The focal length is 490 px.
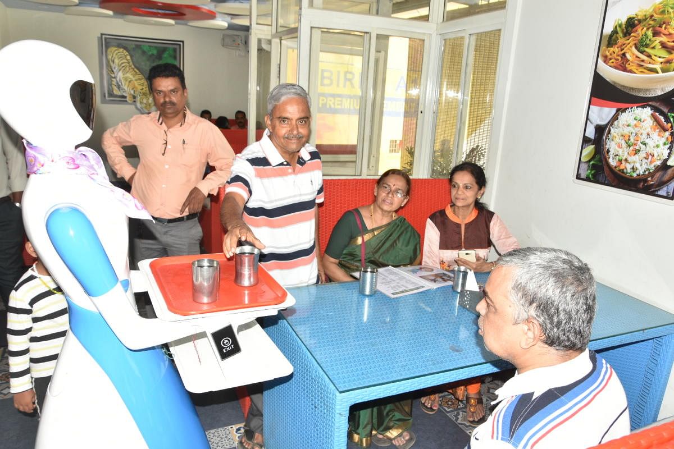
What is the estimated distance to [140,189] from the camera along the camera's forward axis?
9.73 feet

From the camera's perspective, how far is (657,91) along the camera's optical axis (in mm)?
2246

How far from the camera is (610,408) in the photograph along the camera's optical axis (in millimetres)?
1036

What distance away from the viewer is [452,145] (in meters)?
4.11

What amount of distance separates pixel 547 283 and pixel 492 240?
5.92 feet

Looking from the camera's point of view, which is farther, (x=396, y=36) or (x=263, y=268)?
(x=396, y=36)

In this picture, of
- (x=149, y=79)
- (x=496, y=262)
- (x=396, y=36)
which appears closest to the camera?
(x=496, y=262)

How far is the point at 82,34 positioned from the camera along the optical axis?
941 cm

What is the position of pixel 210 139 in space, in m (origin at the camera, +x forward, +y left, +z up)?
(3.03, 0.77, 0.52)

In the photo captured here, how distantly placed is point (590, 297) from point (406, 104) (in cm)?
371

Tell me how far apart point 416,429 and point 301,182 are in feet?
4.56

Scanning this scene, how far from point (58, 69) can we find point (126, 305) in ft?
1.97

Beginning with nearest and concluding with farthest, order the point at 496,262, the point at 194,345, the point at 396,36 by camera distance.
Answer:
the point at 496,262 < the point at 194,345 < the point at 396,36

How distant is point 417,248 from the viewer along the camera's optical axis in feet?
8.83

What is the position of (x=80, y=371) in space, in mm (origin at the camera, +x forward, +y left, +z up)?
(1295, 674, -385)

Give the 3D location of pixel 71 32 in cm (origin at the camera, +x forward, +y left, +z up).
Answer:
(934, 502, 364)

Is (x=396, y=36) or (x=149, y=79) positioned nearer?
(x=149, y=79)

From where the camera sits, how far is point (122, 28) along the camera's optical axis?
9609 mm

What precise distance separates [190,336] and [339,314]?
1.82ft

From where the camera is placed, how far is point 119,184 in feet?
25.1

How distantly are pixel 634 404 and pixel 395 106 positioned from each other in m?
3.13

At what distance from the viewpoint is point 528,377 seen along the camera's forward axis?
1.10 m

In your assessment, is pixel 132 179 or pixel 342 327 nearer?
pixel 342 327
